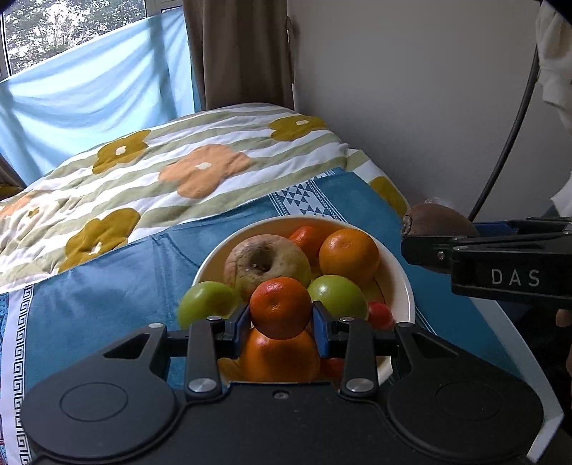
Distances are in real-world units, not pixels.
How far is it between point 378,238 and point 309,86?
1.16 meters

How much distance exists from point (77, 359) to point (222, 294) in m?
0.21

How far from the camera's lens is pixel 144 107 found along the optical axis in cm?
120.0

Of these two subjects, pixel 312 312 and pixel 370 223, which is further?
pixel 370 223

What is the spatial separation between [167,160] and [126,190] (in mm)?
192

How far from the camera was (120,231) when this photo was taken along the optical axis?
0.62 m

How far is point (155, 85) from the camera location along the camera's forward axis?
45.30 inches

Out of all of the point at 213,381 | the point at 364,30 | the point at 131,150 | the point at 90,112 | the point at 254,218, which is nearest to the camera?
the point at 213,381

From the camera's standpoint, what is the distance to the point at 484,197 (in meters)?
0.45

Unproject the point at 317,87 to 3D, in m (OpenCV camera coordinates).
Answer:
(0.174, -0.763, 1.100)

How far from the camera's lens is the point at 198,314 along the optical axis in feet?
0.55

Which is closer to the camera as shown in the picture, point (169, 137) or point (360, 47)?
point (360, 47)

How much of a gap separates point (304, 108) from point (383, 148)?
58.1 cm

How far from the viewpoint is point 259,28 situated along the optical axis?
1019 millimetres

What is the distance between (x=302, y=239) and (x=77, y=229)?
746mm

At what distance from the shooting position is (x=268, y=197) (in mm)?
371

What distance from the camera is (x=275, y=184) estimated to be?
28.32 inches

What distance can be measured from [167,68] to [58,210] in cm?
96.2

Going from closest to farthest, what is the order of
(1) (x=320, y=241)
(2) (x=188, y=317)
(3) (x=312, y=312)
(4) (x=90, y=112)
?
(3) (x=312, y=312) < (2) (x=188, y=317) < (1) (x=320, y=241) < (4) (x=90, y=112)

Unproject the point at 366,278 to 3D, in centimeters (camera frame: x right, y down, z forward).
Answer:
(8.0, 2.9, 24.3)

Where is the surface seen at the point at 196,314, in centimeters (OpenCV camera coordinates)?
(-5.7, 4.5, 16.9)

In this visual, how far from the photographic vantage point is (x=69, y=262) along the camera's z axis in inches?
22.14

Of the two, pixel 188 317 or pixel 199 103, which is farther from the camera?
pixel 199 103
